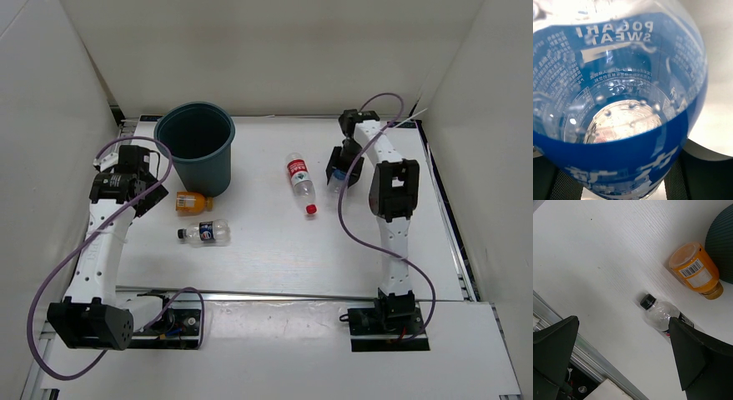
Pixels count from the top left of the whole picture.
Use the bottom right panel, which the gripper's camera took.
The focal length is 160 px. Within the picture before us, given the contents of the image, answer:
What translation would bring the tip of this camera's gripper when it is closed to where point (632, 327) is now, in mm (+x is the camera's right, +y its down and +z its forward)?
(8, 44, 224)

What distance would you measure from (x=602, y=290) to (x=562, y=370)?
244 millimetres

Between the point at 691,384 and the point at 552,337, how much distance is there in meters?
0.089

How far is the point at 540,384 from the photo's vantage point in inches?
3.40

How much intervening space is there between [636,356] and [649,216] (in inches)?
12.17

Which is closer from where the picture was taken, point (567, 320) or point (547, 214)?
point (567, 320)

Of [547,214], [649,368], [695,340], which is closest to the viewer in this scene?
[695,340]

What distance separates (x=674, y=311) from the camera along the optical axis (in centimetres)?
32.3

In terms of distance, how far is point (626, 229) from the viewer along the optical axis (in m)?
0.322

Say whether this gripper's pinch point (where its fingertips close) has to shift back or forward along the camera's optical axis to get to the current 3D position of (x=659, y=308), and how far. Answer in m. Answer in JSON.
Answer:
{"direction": "forward", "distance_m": 0.176}

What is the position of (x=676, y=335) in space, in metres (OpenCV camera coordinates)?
(0.034, 0.028, 0.127)

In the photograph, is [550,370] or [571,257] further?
[571,257]

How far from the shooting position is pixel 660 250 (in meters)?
0.337

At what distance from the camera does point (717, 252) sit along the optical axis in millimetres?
298

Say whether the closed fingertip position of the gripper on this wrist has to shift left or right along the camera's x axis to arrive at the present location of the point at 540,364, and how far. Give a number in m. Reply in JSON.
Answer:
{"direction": "left", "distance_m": 0.041}

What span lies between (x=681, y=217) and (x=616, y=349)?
1.031 ft

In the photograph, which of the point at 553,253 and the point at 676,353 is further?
the point at 553,253

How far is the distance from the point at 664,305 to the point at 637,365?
173 mm

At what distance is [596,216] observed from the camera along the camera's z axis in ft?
1.025

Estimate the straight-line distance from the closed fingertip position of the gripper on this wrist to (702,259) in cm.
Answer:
20.0

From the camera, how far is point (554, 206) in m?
0.303

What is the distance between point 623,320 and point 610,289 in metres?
0.074

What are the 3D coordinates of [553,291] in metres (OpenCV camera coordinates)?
(-0.168, -0.018, 0.341)

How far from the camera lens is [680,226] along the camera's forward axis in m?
0.328

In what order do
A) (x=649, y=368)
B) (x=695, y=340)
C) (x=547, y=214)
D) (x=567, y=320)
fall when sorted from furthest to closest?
(x=649, y=368) > (x=547, y=214) > (x=567, y=320) > (x=695, y=340)

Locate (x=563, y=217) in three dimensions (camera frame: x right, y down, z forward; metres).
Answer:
(-0.133, -0.158, 0.308)

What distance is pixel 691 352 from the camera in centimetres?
9.7
